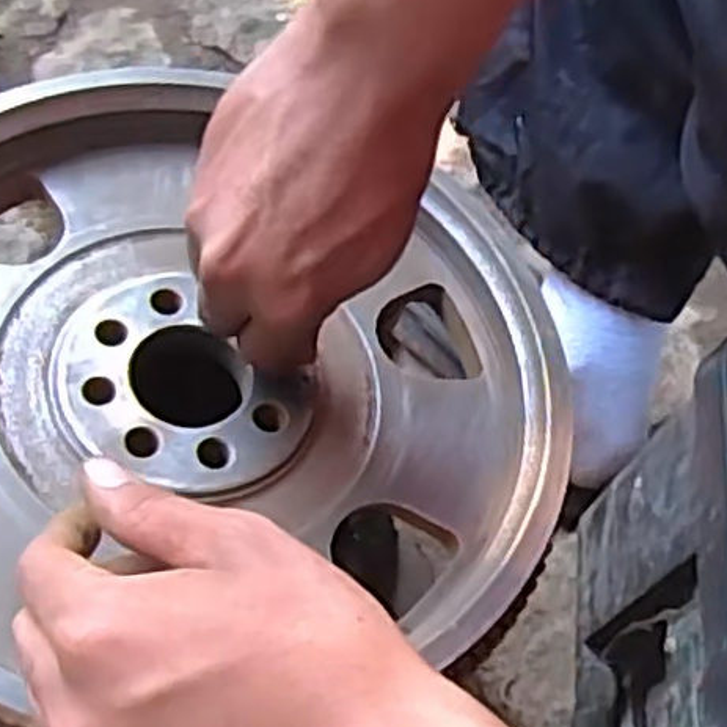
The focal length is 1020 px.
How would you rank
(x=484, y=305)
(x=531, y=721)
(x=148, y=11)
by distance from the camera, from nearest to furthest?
(x=484, y=305) < (x=531, y=721) < (x=148, y=11)

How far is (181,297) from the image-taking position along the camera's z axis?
441mm

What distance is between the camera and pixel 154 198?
47.6cm

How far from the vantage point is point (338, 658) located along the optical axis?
9.50 inches

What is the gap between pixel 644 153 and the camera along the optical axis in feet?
1.81

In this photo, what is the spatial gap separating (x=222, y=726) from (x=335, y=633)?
3.5cm

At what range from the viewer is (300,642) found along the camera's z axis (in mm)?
243

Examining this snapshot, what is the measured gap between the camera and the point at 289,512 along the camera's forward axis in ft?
1.33

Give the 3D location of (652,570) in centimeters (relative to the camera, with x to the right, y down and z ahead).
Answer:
(14.8, 10.8, 53.8)

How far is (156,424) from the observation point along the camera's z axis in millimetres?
407

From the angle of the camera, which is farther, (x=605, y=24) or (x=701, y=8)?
(x=605, y=24)

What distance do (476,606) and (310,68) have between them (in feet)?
0.64

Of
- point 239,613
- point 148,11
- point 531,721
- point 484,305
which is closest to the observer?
point 239,613

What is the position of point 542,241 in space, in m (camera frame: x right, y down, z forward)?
(0.103, -0.071, 0.615)

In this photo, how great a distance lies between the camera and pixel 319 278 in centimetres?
35.3

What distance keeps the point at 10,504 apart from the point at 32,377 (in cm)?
5.9

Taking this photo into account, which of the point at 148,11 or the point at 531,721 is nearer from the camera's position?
the point at 531,721

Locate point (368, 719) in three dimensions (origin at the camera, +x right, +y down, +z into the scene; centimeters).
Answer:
(0.1, 8.3, 23.3)

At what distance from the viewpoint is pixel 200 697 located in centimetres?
23.7

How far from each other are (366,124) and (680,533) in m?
0.28

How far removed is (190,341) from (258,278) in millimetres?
98

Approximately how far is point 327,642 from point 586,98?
0.39 meters
